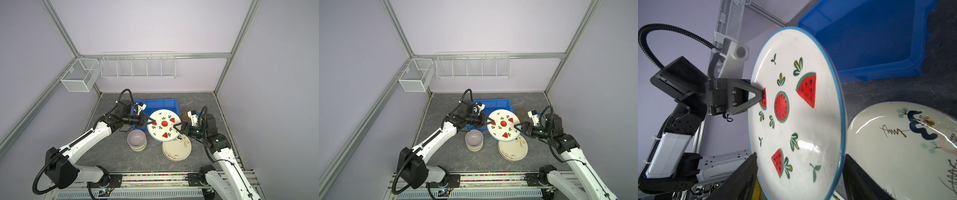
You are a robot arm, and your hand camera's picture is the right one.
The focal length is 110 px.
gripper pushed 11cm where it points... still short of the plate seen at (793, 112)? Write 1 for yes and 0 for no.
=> 0
